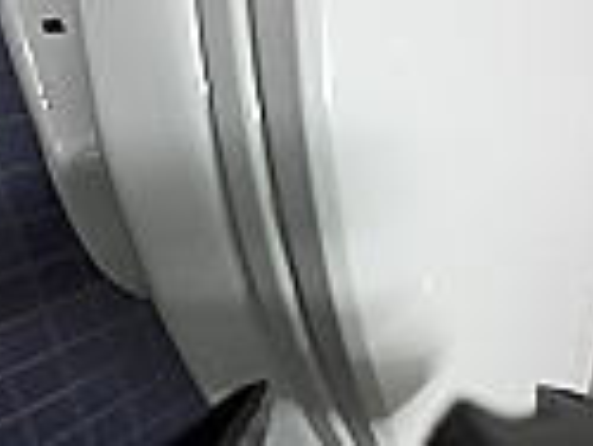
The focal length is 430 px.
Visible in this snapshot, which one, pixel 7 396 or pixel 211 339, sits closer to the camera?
pixel 211 339

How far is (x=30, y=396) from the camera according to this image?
0.48 metres

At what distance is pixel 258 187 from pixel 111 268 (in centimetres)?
44.2

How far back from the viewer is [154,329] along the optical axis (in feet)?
1.91

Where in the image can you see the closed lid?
(472,177)

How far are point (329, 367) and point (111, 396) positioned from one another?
50.4 cm

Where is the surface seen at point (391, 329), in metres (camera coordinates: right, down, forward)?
(0.031, 0.035, 0.137)

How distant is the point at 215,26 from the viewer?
0.12 meters

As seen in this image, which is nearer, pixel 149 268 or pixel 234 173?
pixel 234 173

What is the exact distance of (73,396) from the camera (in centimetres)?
51.3

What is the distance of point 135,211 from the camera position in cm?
15.8

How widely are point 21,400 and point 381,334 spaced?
50.4 centimetres

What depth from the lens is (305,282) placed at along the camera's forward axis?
0.13 meters

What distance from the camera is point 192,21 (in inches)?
4.81

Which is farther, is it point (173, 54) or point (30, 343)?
point (30, 343)

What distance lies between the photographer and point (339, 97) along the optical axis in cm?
11.2

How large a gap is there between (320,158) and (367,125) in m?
0.02

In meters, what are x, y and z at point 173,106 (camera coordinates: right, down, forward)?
(-0.038, -0.036, 0.134)
